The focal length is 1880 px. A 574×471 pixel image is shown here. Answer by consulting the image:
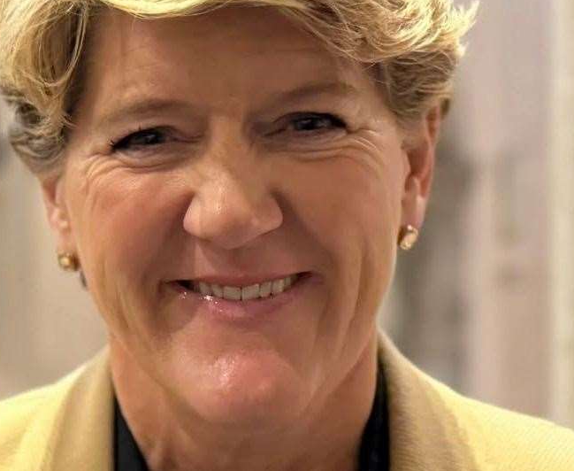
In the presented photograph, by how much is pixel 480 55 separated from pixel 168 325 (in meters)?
11.6

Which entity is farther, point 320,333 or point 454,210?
point 454,210

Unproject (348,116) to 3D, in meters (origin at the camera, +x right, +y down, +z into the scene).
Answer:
(0.04, -0.09, 1.38)

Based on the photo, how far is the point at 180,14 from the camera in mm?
1309

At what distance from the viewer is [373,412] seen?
1578 millimetres

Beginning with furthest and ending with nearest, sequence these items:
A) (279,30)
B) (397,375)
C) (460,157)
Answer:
(460,157)
(397,375)
(279,30)

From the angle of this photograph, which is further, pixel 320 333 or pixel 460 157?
pixel 460 157

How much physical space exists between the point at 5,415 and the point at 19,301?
1078cm

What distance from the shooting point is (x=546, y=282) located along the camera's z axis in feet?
42.5

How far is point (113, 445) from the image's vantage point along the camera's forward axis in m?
1.57

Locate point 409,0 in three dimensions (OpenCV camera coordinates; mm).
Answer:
(89, -170, 1380)

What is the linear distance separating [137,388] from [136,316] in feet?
0.55

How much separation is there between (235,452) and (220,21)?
36 cm

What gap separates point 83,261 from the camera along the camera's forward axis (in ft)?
4.76

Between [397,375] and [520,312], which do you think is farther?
[520,312]

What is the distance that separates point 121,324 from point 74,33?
0.72ft

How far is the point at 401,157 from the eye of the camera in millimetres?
1451

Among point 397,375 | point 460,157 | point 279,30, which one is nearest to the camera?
point 279,30

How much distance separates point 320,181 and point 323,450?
273 mm

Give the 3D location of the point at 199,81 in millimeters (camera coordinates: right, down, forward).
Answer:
(-62, -110, 1342)

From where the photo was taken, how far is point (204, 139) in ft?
4.47

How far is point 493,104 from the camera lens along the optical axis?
12682 mm

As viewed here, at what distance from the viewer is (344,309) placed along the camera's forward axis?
1399 mm
